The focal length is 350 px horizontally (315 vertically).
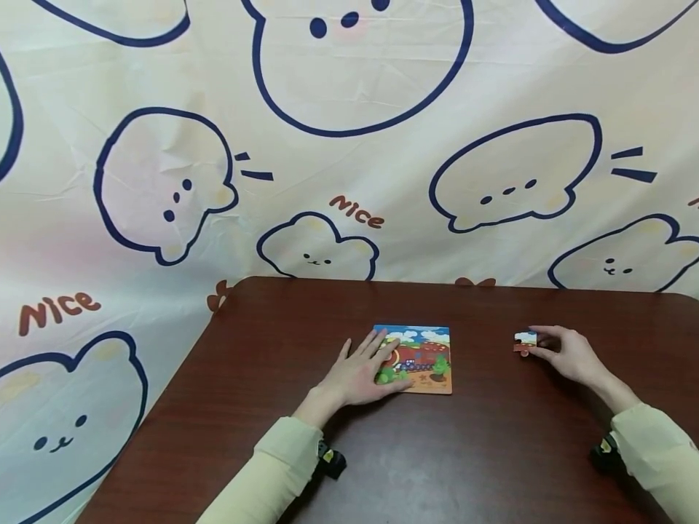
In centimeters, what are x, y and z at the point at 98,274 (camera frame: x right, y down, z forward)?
(-32.2, 1.8, 49.0)

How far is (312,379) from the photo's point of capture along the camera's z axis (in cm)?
61.4

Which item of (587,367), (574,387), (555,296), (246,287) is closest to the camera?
(587,367)

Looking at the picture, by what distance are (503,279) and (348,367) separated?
392mm

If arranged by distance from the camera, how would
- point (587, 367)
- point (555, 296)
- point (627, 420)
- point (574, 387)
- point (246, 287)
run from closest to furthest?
point (627, 420), point (587, 367), point (574, 387), point (555, 296), point (246, 287)

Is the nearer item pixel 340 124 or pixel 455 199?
pixel 340 124

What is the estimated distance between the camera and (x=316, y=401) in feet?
1.626

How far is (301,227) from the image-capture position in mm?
682

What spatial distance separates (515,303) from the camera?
0.695 metres

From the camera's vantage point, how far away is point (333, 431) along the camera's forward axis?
21.48 inches

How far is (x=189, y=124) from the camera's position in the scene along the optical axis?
22.60 inches

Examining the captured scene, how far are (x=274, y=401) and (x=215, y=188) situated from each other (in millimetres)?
425

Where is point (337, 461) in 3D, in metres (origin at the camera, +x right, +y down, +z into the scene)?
(-0.016, 0.307, 0.485)

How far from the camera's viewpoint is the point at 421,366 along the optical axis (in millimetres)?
599

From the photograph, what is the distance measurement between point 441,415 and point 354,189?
1.417ft

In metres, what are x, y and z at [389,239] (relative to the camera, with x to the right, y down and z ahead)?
(0.078, -0.048, 0.678)

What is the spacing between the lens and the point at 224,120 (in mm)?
567

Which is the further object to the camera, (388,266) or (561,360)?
(388,266)

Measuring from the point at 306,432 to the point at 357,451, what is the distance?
11.0cm

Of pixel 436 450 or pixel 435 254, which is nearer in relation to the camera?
pixel 436 450

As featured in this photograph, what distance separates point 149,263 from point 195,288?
0.130m

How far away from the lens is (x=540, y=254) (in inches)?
25.87

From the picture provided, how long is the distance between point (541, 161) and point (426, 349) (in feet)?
1.333
